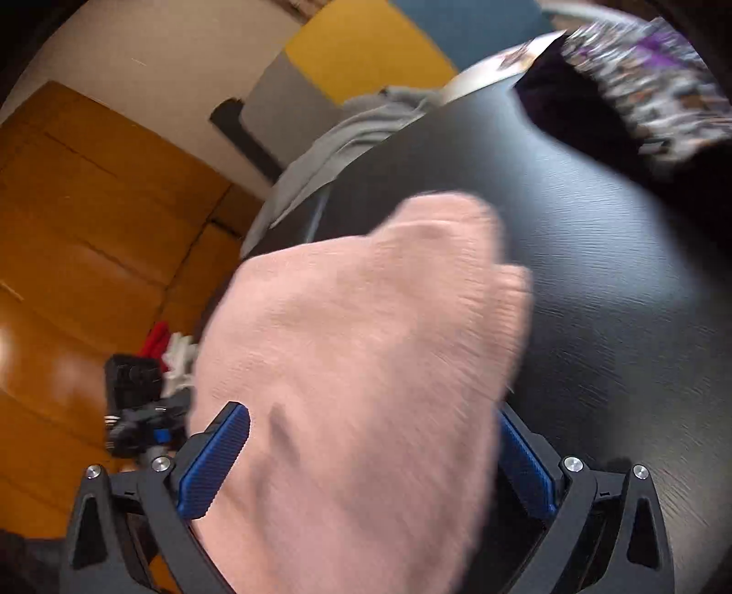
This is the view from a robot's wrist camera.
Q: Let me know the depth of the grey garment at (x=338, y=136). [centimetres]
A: 66.8 cm.
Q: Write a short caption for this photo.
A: A pink cloth in front of a gripper beside a dark tabletop.
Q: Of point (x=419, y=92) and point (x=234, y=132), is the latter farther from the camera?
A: Yes.
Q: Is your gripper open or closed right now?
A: Your gripper is open, with its jaws wide apart.
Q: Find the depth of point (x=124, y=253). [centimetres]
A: 95.4 cm.
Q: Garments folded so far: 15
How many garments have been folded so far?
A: 15 garments
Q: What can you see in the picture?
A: A soft pink cloth is in front of your gripper by a black surface, with grey fabric and a yellow, grey and blue panel behind it, and an orange-brown tiled floor off to the left.
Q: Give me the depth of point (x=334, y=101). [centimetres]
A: 74.0 cm.
